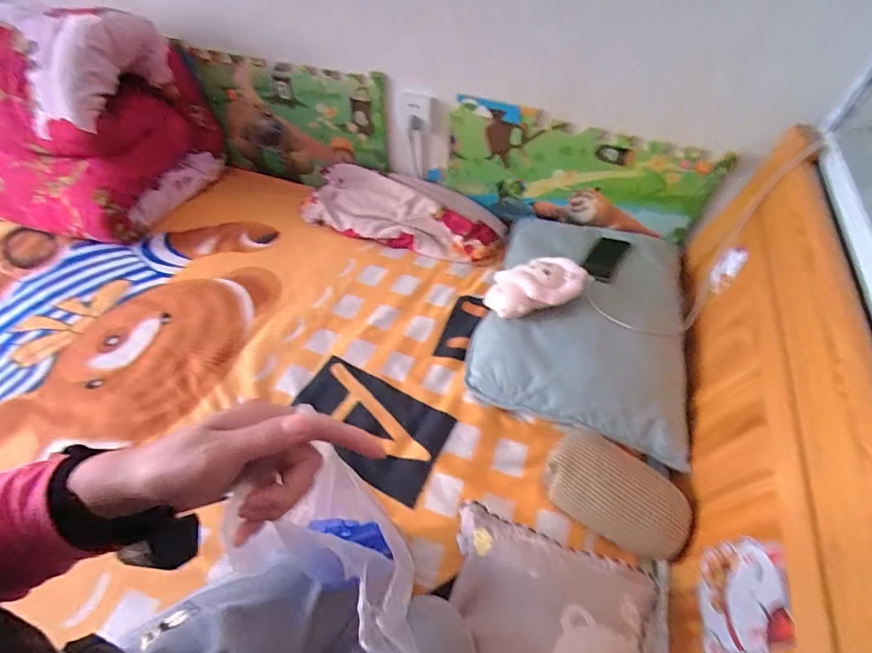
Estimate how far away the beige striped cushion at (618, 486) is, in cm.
70.4
